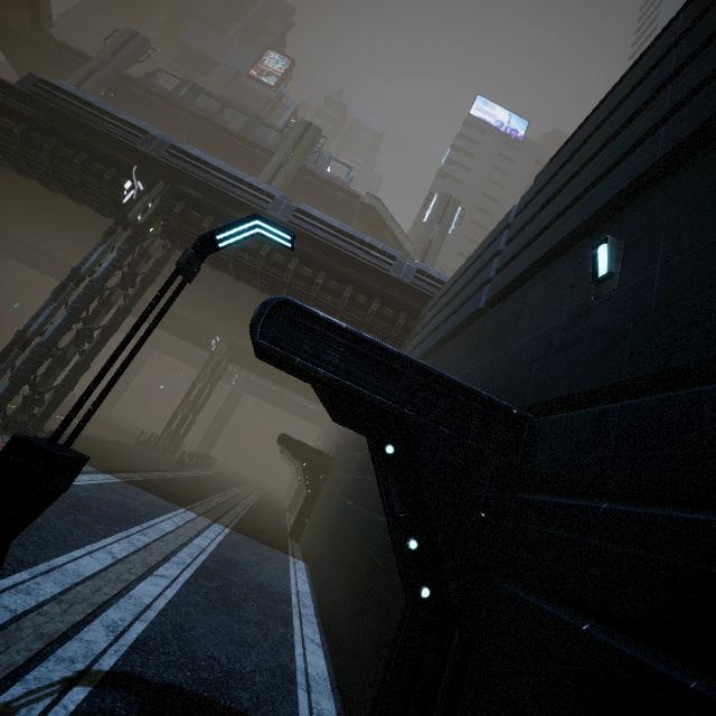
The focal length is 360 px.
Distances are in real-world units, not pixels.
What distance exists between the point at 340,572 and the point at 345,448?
372 inches

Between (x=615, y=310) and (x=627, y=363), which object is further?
(x=615, y=310)

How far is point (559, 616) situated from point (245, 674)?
5.64 m

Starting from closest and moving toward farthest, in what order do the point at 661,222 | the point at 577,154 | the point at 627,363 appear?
the point at 627,363
the point at 661,222
the point at 577,154

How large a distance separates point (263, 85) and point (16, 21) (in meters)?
28.1

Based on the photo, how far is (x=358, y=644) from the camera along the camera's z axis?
6.84 m

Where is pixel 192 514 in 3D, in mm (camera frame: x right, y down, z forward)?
(-7040, 6658, 15273)

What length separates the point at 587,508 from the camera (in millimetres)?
3133

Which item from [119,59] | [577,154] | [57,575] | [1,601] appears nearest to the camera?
[1,601]

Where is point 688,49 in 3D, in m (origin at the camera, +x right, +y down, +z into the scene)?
(4.64, -4.32, 5.02)

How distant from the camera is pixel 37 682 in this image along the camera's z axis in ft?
13.4

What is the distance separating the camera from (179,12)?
63406mm

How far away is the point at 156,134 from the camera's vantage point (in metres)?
15.8

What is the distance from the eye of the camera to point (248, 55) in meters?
54.6

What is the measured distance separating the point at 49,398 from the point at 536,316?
60.2 ft

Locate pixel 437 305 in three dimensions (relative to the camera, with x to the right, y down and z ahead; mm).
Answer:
(2994, -1947, 13398)

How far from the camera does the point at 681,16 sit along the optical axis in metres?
5.67

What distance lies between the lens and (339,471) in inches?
714

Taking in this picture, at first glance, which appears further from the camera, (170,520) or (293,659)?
(170,520)

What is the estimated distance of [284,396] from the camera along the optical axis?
48406 millimetres

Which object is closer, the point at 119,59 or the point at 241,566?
the point at 241,566

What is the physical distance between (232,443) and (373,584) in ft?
213

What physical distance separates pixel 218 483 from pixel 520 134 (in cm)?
6711
